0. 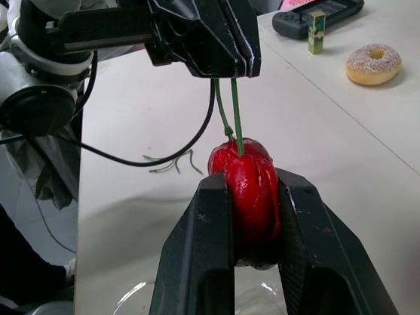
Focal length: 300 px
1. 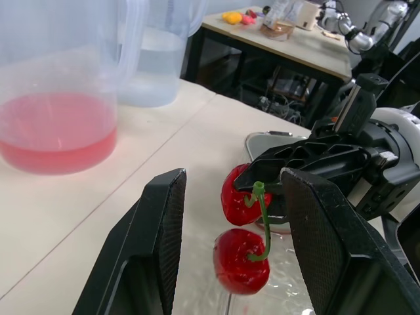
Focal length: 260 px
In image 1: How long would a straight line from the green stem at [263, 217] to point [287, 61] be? It comes to 117.2 centimetres.
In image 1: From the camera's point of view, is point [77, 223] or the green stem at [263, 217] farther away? My answer is point [77, 223].
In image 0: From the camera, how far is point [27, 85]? 25.2 centimetres from the camera.
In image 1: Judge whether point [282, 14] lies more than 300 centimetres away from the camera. no
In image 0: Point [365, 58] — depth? It's roughly 43.9 centimetres from the lens.
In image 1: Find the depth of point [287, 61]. That's 114.8 centimetres.
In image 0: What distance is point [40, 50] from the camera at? I'd say 24.3 centimetres.
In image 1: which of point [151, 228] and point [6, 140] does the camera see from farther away I'd go with point [6, 140].
